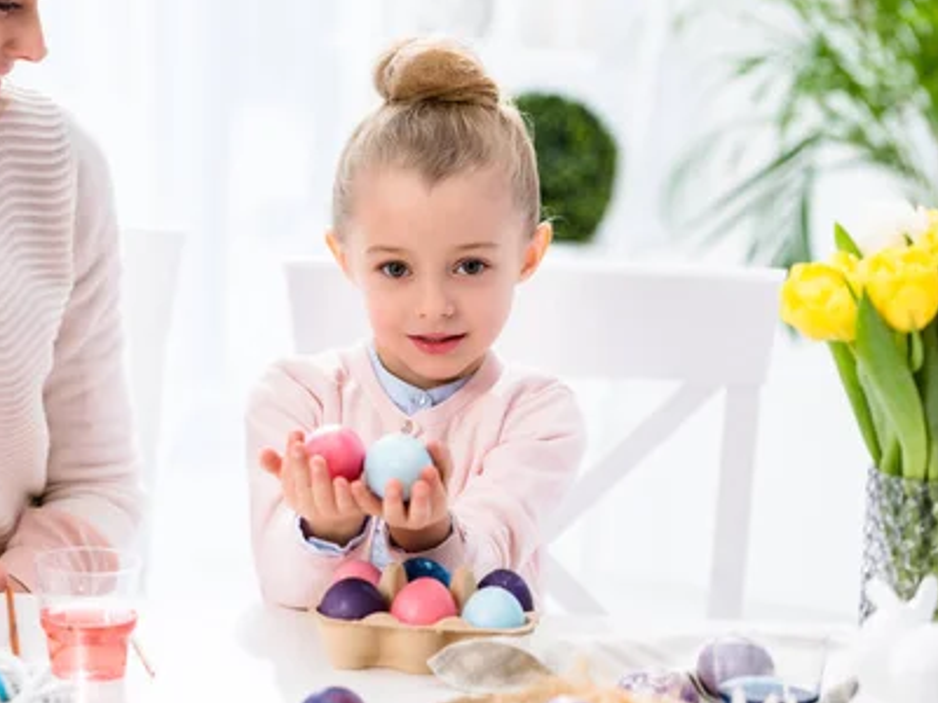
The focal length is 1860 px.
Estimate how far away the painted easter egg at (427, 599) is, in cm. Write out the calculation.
Endpoints: (389, 611), (458, 610)
Physical size ≈ 5.7 cm
Size in pixels = √((458 - 389)² + (611 - 610)²) = 69 px
Depth = focal length × physical size / size in pixels = 1860 × 5.7 / 69 = 153.7 cm
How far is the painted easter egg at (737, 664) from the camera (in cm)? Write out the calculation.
Endpoints: (695, 676), (767, 650)
Physical size ≈ 5.9 cm
Size in pixels = √((767 - 695)² + (676 - 650)²) = 77 px
Depth = focal length × physical size / size in pixels = 1860 × 5.9 / 77 = 142.5 cm
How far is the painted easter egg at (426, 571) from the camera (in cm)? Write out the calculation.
Endpoints: (403, 567), (450, 573)
Physical size ≈ 4.0 cm
Size in pixels = √((450 - 403)² + (573 - 567)²) = 47 px
Depth = focal length × physical size / size in pixels = 1860 × 4.0 / 47 = 158.3 cm
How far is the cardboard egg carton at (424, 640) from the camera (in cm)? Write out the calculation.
Endpoints: (317, 611), (534, 628)
Physical size ≈ 17.8 cm
Size in pixels = √((534 - 317)² + (628 - 611)²) = 218 px
Depth = focal length × physical size / size in pixels = 1860 × 17.8 / 218 = 151.9 cm
